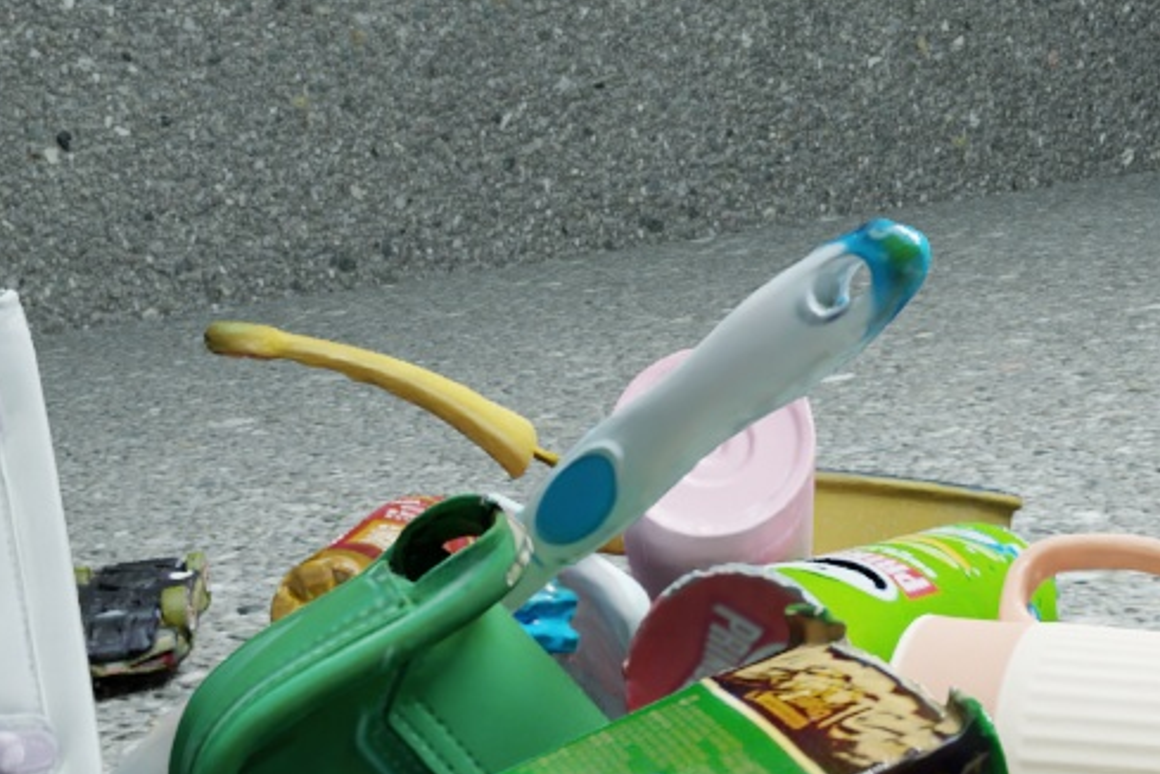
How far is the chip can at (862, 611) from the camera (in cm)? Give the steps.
Edges: (629, 650), (1010, 572)
Actual size parallel to the image plane ~ 12.6 cm
Size in the image = sqrt((1010 - 629)**2 + (650 - 572)**2) = 389 px
Focal length ~ 2180 px
Distance = focal length * actual size / size in the image = 2180 * 12.6 / 389 = 70.6 cm
